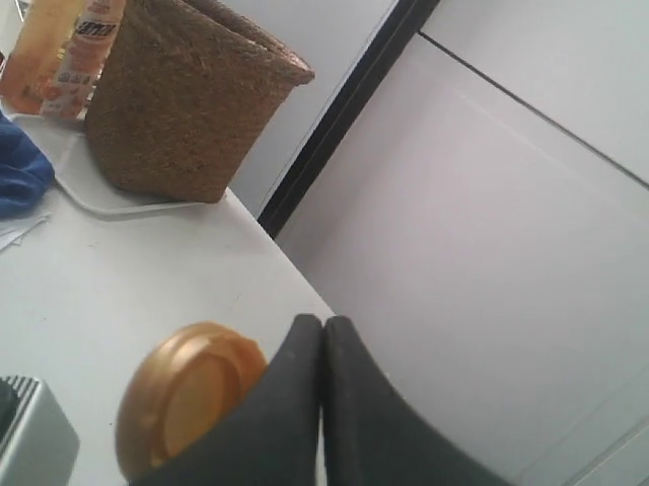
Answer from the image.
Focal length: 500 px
left/right distance from the fingertips to the grey block near (30, 436)
0.072 meters left
